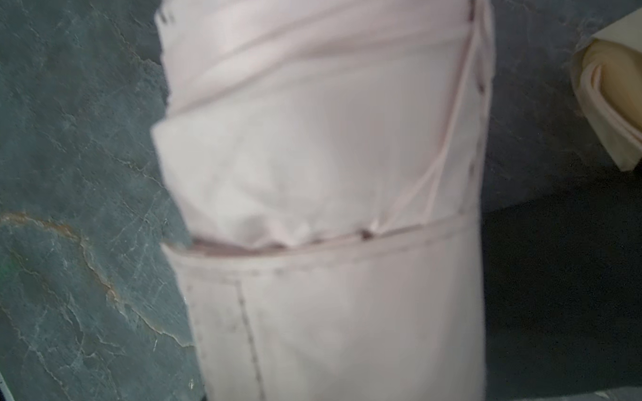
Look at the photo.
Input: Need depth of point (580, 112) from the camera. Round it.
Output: I'd estimate 14 cm.
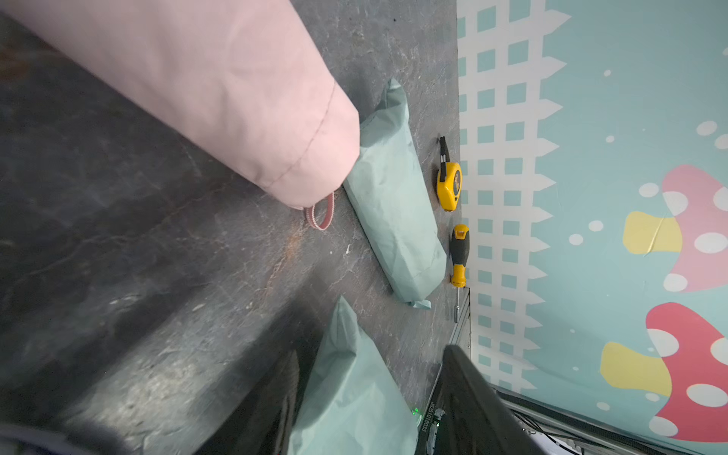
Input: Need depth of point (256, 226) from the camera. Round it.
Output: I'd estimate 13 cm.
